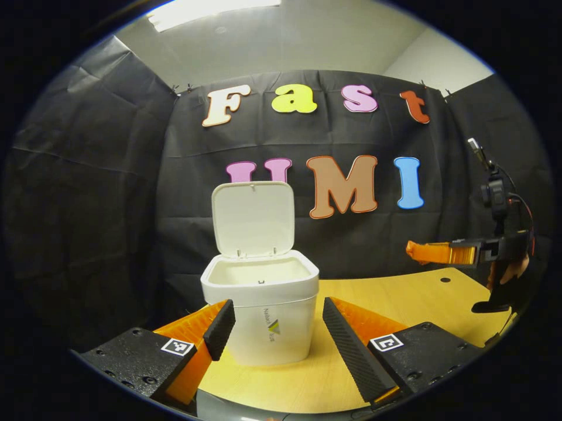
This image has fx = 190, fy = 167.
Distance (the desktop at (x=404, y=298), the white garbage bin at (x=264, y=309)): 22.0 in
camera-nearest of the desktop at (x=404, y=298) and the white garbage bin at (x=264, y=309): The white garbage bin
line length the spot at pixel (x=384, y=159) to the spot at pixel (x=239, y=84): 36.1 in
point-to-point distance the spot at pixel (x=168, y=199)–the spot at pixel (x=373, y=172): 40.6 in
sensor-to-spot at pixel (x=153, y=208) distance: 31.9 in
